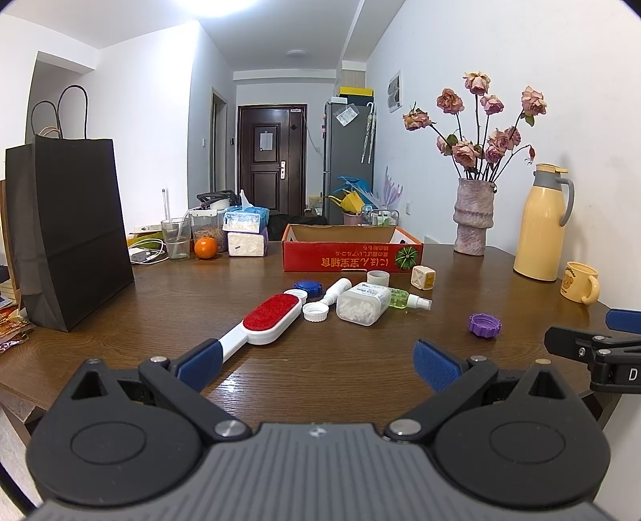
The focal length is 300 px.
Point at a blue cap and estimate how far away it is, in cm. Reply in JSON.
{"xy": [315, 288], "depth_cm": 54.7}
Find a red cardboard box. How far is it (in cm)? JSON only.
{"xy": [310, 248], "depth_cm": 66.3}
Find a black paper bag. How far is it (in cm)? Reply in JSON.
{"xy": [70, 255], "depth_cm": 38.0}
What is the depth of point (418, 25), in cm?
157.6
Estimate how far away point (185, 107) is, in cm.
249.8
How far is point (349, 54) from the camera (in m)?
3.13
